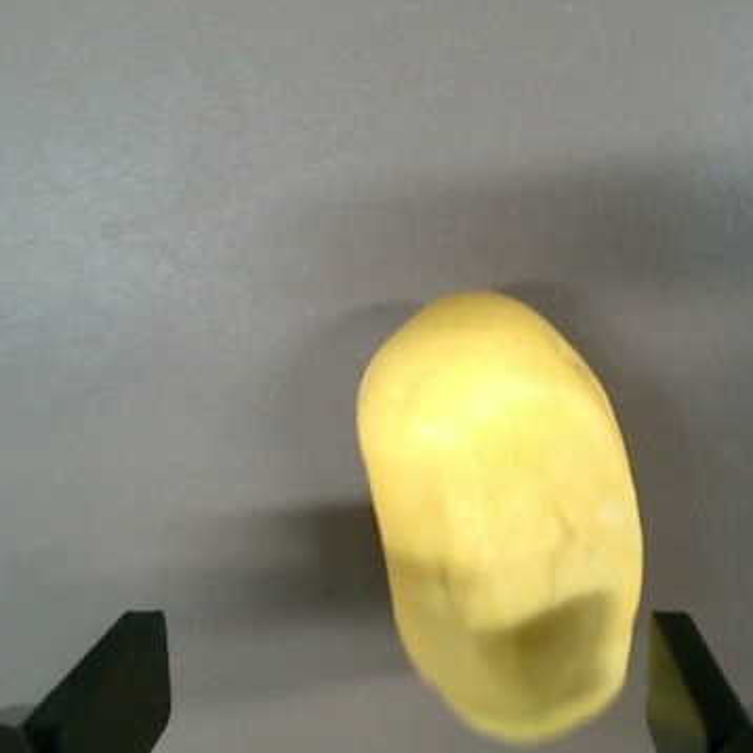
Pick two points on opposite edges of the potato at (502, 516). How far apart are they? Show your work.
Physical size ≈ 4.9 cm
Endpoints: (383, 540), (633, 490)
Apparent size = √((633 - 383)² + (540 - 490)²) = 255 px
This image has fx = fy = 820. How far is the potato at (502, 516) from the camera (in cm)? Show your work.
Depth = focal length · physical size / apparent size = 820 · 4.9 / 255 = 15.8 cm
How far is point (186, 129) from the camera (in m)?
0.184
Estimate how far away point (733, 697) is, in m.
0.120
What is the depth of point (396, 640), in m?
0.201
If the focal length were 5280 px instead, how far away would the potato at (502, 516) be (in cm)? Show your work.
Depth = focal length · physical size / apparent size = 5280 · 4.9 / 255 = 101.5 cm
